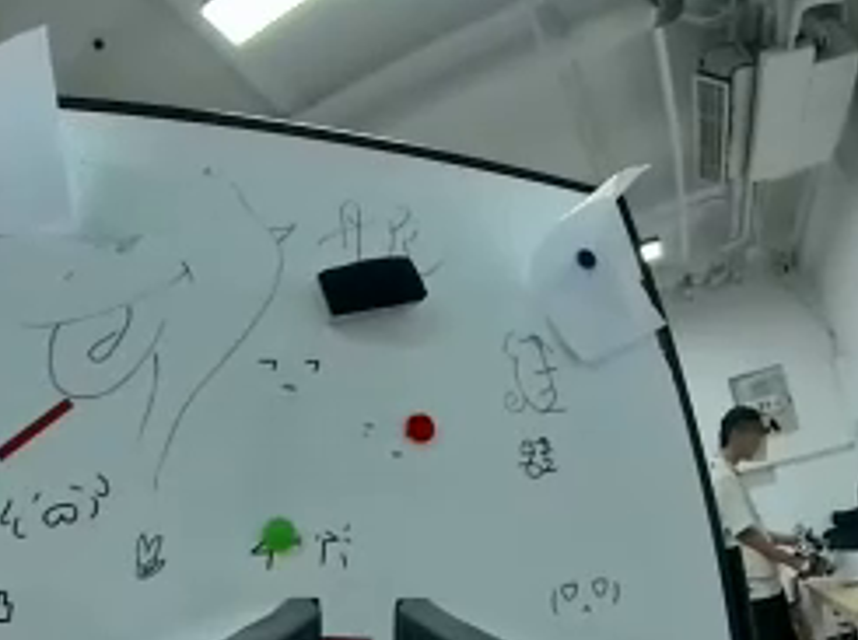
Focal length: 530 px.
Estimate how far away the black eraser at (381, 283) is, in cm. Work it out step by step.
Real span: about 10.8 cm
Opposite edges: (326, 293), (422, 276)
Span in the image = sqrt((422 - 326)^2 + (293 - 276)^2) = 97 px
Depth = focal length * real span / span in the image = 530 * 10.8 / 97 = 59.0 cm
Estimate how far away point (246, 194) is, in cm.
59.0
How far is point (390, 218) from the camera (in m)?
0.64
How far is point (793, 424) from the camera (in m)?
3.57
